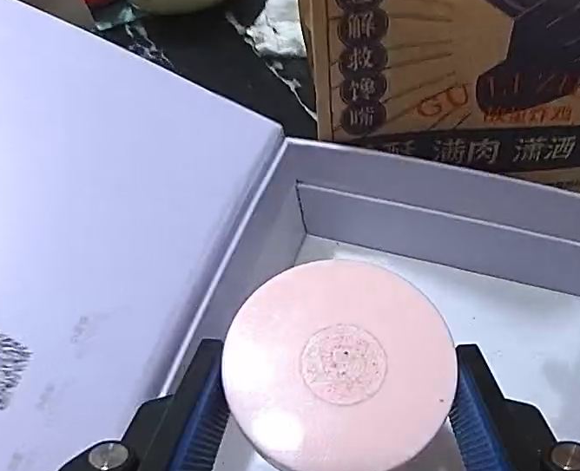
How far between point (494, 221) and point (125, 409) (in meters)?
0.130

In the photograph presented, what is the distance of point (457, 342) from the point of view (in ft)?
0.608

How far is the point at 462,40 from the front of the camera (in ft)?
0.485

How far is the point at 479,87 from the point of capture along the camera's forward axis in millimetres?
161

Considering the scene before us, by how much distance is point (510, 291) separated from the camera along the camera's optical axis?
0.630 feet

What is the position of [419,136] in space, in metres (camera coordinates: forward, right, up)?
(0.180, 0.045, 0.034)

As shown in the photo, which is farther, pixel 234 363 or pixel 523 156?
pixel 523 156

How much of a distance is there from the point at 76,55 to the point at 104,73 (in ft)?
0.043

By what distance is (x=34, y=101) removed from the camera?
6.07 inches

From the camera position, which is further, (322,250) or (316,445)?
(322,250)

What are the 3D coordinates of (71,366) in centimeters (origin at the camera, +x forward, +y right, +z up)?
(12.9, -5.8, -3.4)

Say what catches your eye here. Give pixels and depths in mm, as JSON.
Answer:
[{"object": "round pink jar", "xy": [340, 380], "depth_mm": 103}, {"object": "open white box", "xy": [423, 228], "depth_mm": 188}]

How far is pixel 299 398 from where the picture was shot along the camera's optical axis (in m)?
0.101

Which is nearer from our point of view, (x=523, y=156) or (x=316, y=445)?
(x=316, y=445)

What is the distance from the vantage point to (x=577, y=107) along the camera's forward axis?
165 mm

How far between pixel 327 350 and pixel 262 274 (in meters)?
0.079

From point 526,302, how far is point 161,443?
0.154m

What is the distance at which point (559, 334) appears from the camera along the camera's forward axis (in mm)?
179
